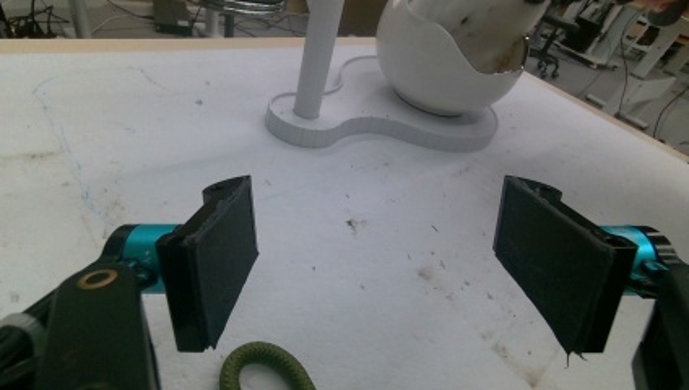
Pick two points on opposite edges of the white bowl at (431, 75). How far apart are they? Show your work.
Actual span: about 12.1 cm
Edge pixels: (378, 43), (512, 87)
Apparent span = sqrt((512 - 378)^2 + (87 - 43)^2) = 141 px
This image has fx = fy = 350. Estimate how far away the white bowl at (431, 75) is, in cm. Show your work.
Distance from the camera = focal length * actual span / apparent span = 350 * 12.1 / 141 = 30.0 cm
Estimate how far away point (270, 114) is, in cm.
26.1
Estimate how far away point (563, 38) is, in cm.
368.1
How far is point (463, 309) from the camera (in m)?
0.185
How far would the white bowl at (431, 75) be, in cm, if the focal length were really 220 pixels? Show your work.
Distance from the camera = focal length * actual span / apparent span = 220 * 12.1 / 141 = 18.9 cm
